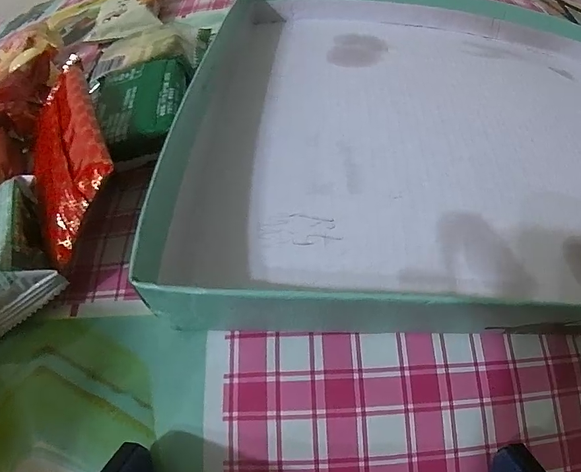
Could you figure out which of point <321, 467> and point <541, 196> is farther away? point <541, 196>
In three-dimensional space, how far apart are point <440, 297> and point <296, 463>? 6.1 centimetres
depth from camera for point <392, 213> 14.9 centimetres
Find the depth of point <139, 273>. 11.0 centimetres
Distance of point <440, 297> from camera < 18 centimetres? Write 1 for yes and 0 for no. 1
How much distance lies between point <541, 196> and point <321, 467>, point to point? 14.1 centimetres
